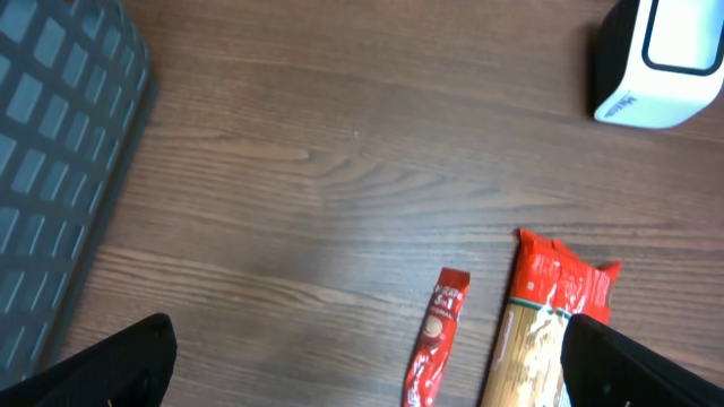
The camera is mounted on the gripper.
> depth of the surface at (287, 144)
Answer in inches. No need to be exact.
14 inches
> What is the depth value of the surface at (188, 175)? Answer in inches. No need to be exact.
14 inches
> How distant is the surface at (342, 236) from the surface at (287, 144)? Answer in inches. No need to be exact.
4 inches
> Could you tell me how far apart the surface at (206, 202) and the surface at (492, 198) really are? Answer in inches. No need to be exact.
11 inches
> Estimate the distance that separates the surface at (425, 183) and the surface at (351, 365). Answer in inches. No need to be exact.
7 inches
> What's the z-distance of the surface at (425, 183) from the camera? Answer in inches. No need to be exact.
14 inches
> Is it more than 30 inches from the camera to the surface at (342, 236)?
no
